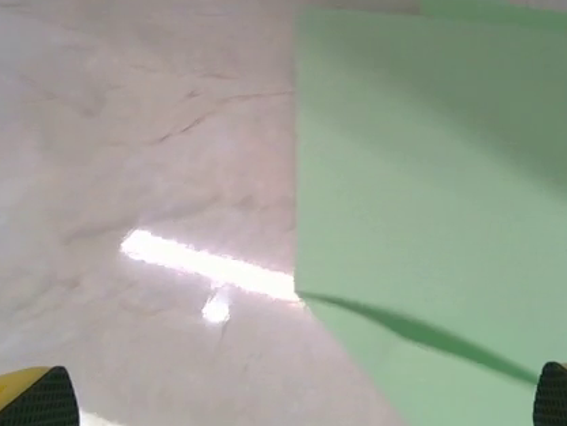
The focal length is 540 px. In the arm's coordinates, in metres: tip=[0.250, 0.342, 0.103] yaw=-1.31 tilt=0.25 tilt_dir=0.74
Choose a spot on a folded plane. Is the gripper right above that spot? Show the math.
Folded plane: at (480, 217)
Going straight down, the gripper lands at: (336, 228)
Error right in the image: about 0.048 m
Error up in the image: about 0.005 m
Image right, in the arm's axes = (cos(yaw), sin(yaw)) = (cos(-1.31), sin(-1.31)) = (0.258, -0.966)
Image up, in the arm's axes = (-sin(yaw), cos(yaw)) = (0.966, 0.258)
Move = error right * image right + error up * image up = 0.048 * (0.258, -0.966) + 0.005 * (0.966, 0.258) = (0.017, -0.045) m
Goal = tip + move = (0.250, 0.342) + (0.017, -0.045) = (0.267, 0.297) m
Distance to move = sqrt(0.017^2 + (-0.045)^2) = 0.048 m
Lined up (within 0.02 m)? 0.048 >= 0.02, so no
